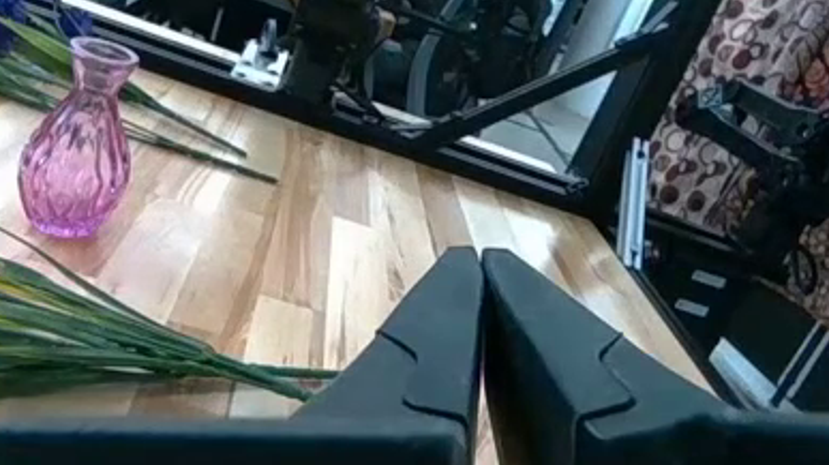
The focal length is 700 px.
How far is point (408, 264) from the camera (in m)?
0.55
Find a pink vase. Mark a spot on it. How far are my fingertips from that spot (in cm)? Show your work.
Where the fingertips would meet: pixel (486, 283), depth ~ 11.0 cm
Pink vase: pixel (78, 159), depth ~ 39.6 cm
Ahead = object depth - fingertip depth = 39.6 - 11.0 = 28.6 cm
Right of the fingertips ~ -20.7 cm
Down from the fingertips ~ -2.0 cm
Straight-line distance = sqrt(ahead**2 + right**2 + down**2) = sqrt(28.6**2 + (-20.7)**2 + (-2.0)**2) = 35.4 cm
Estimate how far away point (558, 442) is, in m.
0.07
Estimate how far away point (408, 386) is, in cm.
6.3
